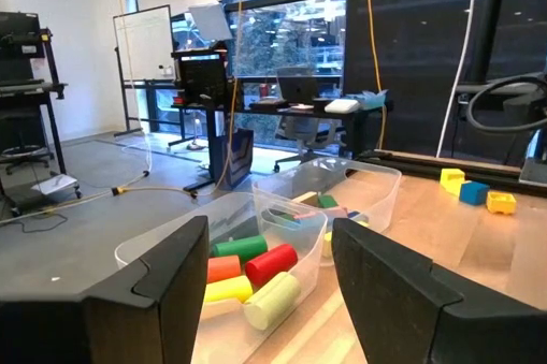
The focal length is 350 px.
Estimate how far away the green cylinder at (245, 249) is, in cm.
40.9
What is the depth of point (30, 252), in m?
2.169
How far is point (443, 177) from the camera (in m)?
0.659
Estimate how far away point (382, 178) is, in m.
0.701
